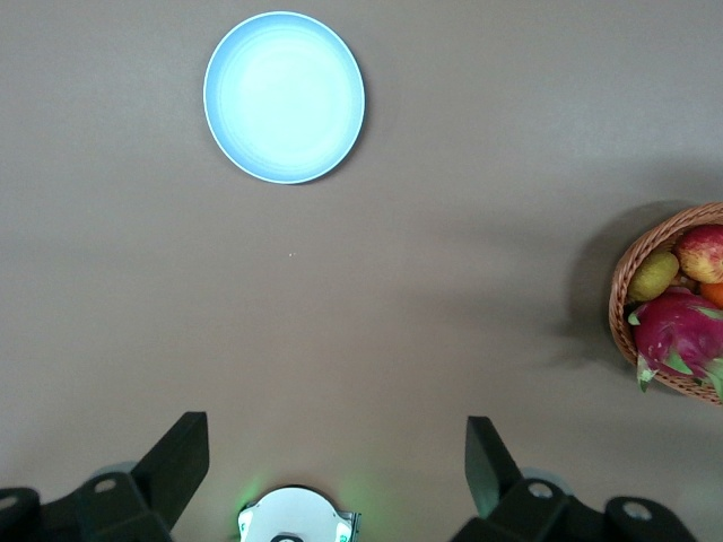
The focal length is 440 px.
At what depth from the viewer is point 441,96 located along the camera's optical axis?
21.61 inches

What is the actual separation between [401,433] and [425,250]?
0.962ft

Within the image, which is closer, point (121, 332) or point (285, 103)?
point (285, 103)

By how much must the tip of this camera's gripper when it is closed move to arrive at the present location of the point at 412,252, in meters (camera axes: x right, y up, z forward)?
(0.076, 0.095, 0.440)

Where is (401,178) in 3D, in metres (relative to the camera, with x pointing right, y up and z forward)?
(0.048, 0.128, 0.578)

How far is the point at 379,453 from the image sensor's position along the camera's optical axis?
0.693 m

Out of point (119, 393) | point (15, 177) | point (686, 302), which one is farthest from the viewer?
point (119, 393)

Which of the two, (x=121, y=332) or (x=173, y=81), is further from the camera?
(x=121, y=332)

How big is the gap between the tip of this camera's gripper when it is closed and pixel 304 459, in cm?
58.8

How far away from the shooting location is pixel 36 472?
0.711m

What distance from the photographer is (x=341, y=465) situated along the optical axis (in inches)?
27.59

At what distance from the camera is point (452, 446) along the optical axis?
0.688m

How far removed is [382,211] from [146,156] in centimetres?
32.0

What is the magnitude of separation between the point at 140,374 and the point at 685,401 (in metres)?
0.830

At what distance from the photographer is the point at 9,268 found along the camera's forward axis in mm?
616

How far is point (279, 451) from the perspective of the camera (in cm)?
69.4

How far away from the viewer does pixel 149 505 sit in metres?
0.109

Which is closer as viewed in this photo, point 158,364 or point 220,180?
point 220,180

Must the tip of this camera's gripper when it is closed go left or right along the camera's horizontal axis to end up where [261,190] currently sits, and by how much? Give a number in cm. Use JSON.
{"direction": "left", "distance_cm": 12.8}

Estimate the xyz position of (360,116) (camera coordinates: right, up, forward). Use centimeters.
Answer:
(-0.5, 19.6, 53.9)

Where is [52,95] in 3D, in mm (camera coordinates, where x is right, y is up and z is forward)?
(-399, 231, 554)

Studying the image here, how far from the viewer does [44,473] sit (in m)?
0.712

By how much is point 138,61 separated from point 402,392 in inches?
22.54

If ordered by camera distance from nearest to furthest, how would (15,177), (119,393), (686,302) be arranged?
(686,302) < (15,177) < (119,393)

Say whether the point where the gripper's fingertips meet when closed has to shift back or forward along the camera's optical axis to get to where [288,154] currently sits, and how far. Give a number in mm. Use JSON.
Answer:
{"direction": "forward", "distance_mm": 398}

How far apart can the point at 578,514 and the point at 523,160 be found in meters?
0.533

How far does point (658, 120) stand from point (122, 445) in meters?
0.907
